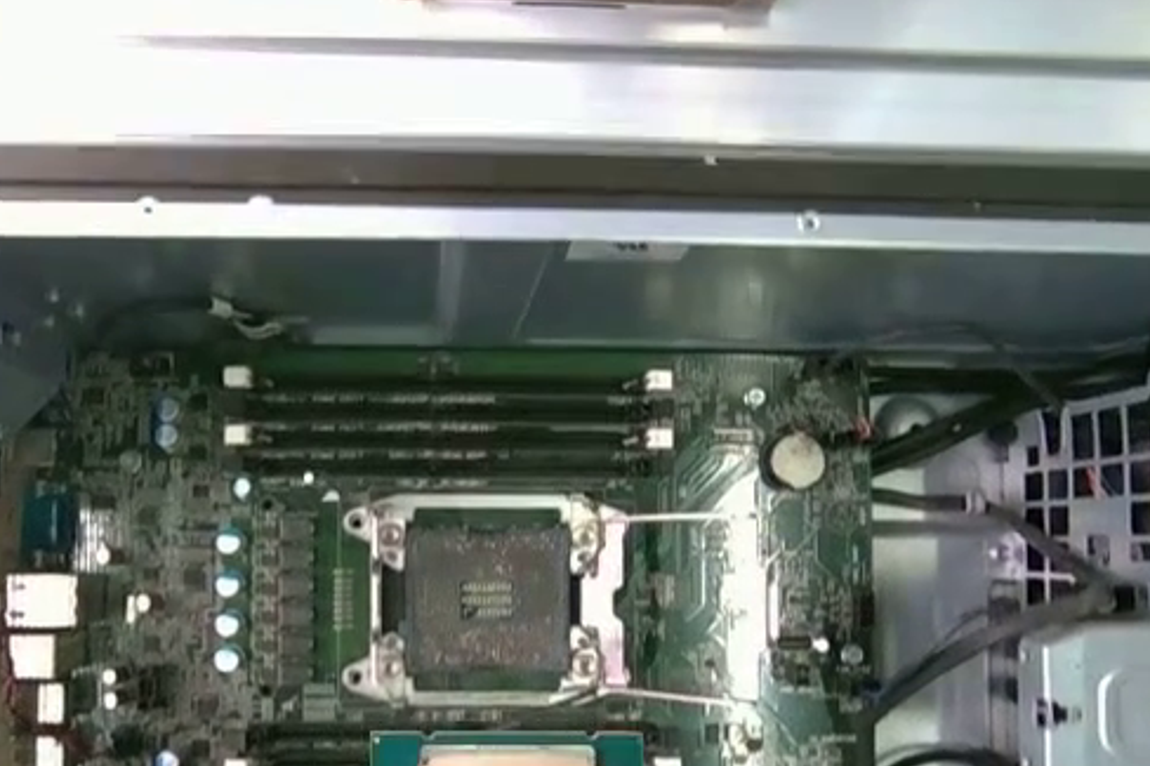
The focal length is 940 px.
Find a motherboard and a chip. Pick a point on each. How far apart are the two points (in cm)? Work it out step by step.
Motherboard: pixel (347, 543), depth ~ 33.8 cm
Chip: pixel (484, 590), depth ~ 33.8 cm
Gap across the image ~ 5.2 cm
Depth gap = 33.8 - 33.8 = 0.0 cm
Distance = sqrt(gap across the image**2 + depth gap**2) = sqrt(5.2**2 + 0.0**2) = 5.2 cm
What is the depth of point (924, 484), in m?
0.36
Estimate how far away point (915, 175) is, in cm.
19.6
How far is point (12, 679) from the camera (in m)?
0.31
